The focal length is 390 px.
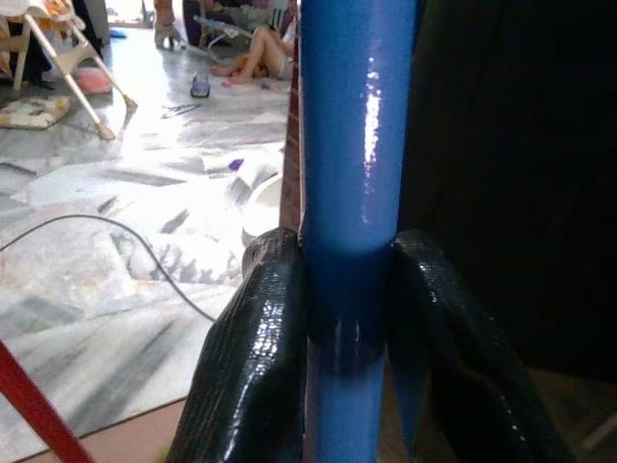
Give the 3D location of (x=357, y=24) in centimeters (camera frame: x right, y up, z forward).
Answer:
(0.9, 3.5, 6.9)

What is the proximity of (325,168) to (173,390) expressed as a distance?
96.5cm

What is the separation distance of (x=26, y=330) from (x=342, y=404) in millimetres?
1164

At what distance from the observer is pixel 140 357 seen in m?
0.963

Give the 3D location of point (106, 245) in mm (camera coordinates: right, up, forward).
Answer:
(-648, -67, 1283)

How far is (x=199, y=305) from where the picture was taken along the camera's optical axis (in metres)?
1.118

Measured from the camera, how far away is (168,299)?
112.3cm

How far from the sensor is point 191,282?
118.6cm

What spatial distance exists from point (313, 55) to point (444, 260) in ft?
0.152

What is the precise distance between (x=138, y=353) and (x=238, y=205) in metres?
0.715

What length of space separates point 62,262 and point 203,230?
0.439 m

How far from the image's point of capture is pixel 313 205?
81mm

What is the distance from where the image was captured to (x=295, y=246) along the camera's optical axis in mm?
84

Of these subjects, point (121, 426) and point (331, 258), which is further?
point (121, 426)

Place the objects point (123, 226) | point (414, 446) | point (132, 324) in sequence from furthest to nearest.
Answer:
point (123, 226) → point (132, 324) → point (414, 446)

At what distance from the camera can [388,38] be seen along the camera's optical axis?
70mm

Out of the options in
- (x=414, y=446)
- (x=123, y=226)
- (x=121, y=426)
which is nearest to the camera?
(x=414, y=446)

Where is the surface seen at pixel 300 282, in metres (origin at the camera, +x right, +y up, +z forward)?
(-0.001, -0.011, 0.075)

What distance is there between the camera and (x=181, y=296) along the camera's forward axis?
113.5 centimetres

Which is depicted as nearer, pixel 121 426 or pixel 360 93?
pixel 360 93

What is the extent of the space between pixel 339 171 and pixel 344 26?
2.5cm

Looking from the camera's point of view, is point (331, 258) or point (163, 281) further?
point (163, 281)

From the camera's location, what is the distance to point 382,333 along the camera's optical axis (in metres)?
0.089
